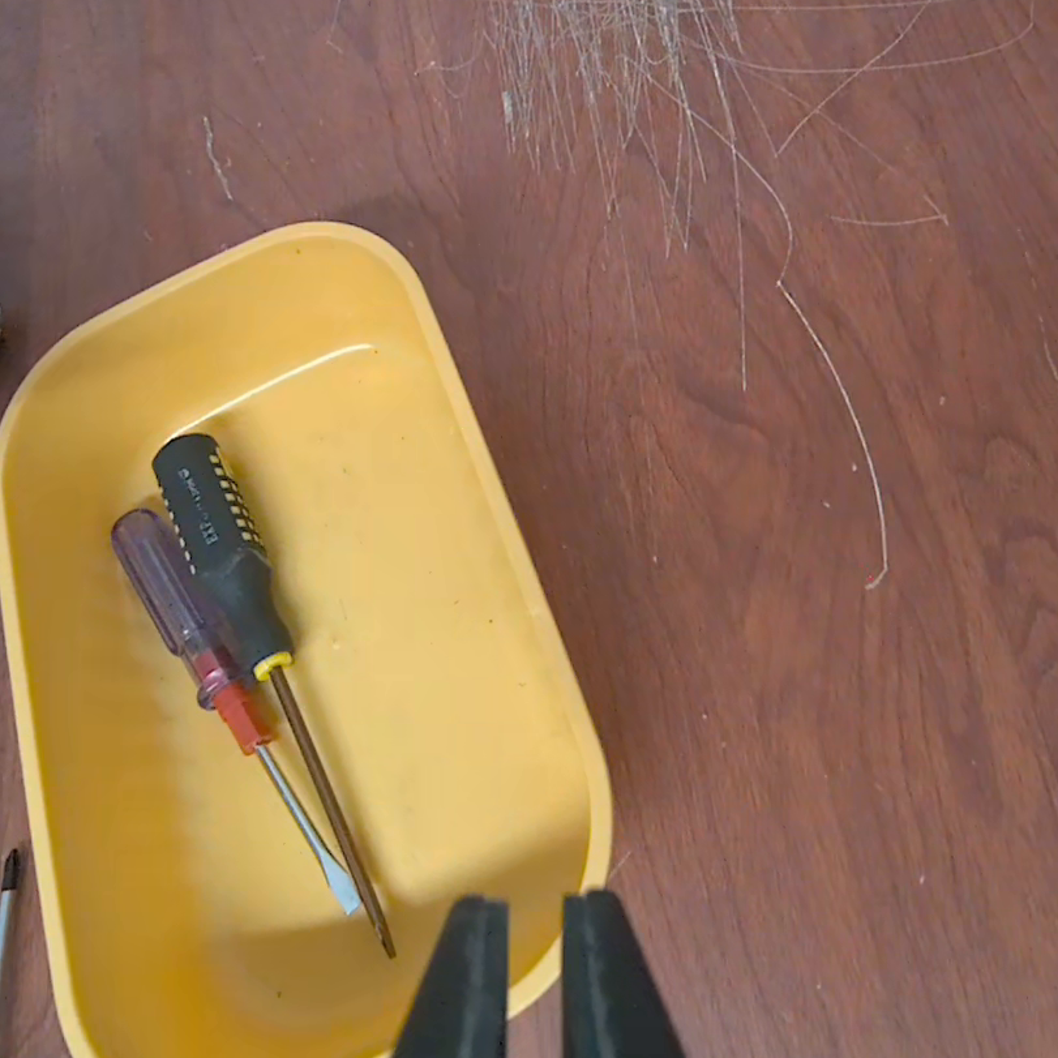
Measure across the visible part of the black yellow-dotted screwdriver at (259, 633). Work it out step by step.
True size ≈ 18.6 cm
Opposite edges: (176, 437), (396, 951)
Apparent size = √((396 − 176)² + (951 − 437)²) = 559 px
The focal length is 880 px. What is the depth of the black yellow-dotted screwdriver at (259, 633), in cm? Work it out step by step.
Distance from the camera = focal length × true size ÷ apparent size = 880 × 18.6 ÷ 559 = 29.3 cm
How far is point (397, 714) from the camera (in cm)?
30.9
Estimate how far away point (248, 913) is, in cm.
29.7
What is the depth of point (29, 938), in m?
0.316
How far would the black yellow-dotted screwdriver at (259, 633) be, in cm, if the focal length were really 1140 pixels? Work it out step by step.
Distance from the camera = focal length × true size ÷ apparent size = 1140 × 18.6 ÷ 559 = 37.9 cm
